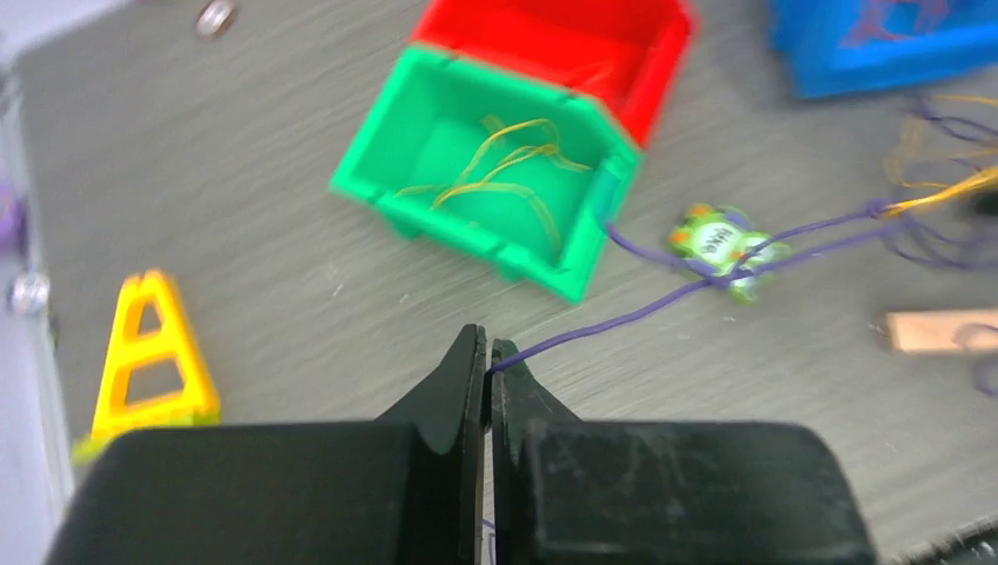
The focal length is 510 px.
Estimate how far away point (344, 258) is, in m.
0.41
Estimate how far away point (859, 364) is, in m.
0.34
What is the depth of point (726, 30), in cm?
42.0
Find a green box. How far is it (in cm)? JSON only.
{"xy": [420, 138], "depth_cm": 41.0}
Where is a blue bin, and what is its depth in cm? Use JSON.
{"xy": [840, 64], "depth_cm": 33.9}
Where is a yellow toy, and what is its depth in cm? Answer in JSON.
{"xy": [164, 346], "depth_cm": 39.6}
